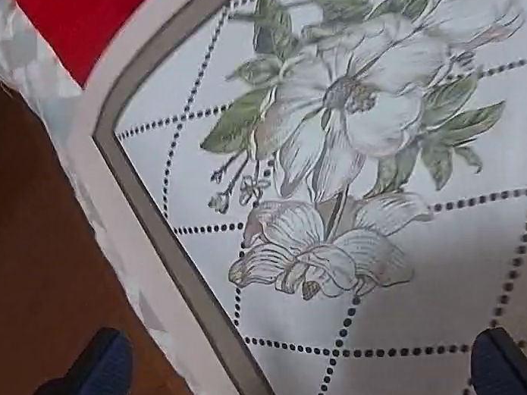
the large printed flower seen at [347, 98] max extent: 8.7 cm
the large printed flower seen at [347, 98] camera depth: 19.1 cm
